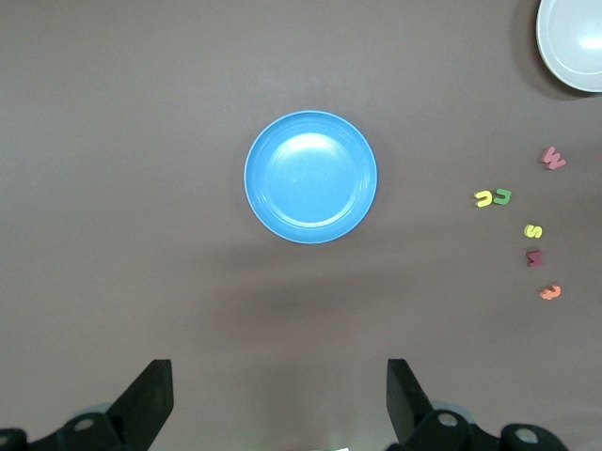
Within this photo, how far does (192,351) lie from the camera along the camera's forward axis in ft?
2.042

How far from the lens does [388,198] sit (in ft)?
1.877

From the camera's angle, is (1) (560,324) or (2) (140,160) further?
(1) (560,324)

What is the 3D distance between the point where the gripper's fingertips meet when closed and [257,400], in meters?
0.540

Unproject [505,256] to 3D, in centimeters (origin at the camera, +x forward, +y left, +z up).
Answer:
(59.3, -33.0, -4.5)

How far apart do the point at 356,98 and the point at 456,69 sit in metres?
0.152

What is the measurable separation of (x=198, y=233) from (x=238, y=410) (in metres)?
0.326

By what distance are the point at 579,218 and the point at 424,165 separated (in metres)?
0.270

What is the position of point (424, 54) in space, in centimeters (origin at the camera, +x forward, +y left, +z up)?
(53.0, -17.7, 25.8)

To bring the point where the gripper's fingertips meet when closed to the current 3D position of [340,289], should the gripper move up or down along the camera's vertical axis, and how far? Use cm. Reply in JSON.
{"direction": "down", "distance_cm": 3.7}

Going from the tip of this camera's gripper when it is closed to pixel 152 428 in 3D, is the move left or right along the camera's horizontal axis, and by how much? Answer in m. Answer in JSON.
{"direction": "left", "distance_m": 0.045}

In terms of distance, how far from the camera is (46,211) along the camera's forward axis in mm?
573

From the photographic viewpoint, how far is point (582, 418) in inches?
25.70

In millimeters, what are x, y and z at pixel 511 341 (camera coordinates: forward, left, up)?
(623, -357, -193)

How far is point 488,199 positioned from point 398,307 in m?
0.225

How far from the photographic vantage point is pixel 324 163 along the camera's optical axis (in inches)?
21.90

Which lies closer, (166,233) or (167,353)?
(166,233)

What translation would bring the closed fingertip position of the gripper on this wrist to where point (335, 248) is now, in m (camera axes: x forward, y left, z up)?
(0.424, -0.061, 0.032)

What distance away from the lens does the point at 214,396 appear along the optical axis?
0.640 m

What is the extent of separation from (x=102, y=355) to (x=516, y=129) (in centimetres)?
77.2

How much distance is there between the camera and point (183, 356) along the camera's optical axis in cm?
62.4

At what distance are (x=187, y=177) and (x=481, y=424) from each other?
67.0cm

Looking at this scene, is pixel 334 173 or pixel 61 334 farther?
pixel 61 334

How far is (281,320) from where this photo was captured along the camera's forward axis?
0.612m

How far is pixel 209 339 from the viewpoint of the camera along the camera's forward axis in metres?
0.618
